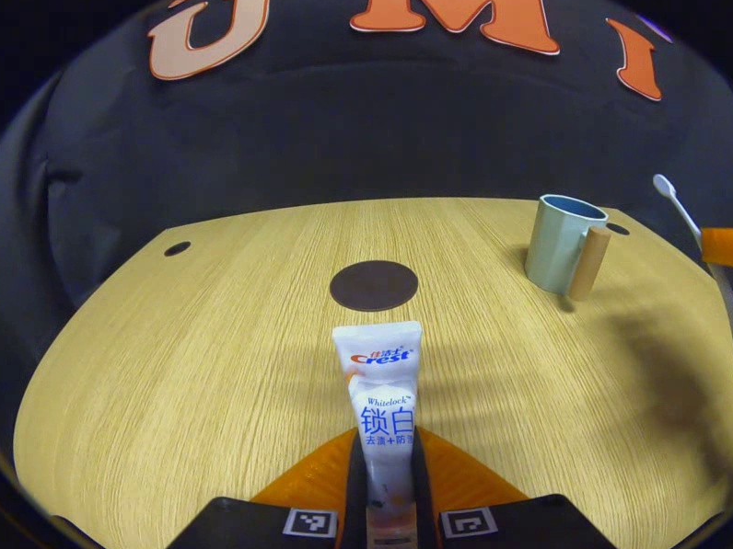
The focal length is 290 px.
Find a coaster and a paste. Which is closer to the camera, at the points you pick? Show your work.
Coaster: at (374, 284), depth ≈ 30.0 cm
Paste: at (381, 383), depth ≈ 13.7 cm
Depths: 13.7 < 30.0
Closer: paste
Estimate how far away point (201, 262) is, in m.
0.366
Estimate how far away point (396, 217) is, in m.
0.446
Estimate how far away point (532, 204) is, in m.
0.500
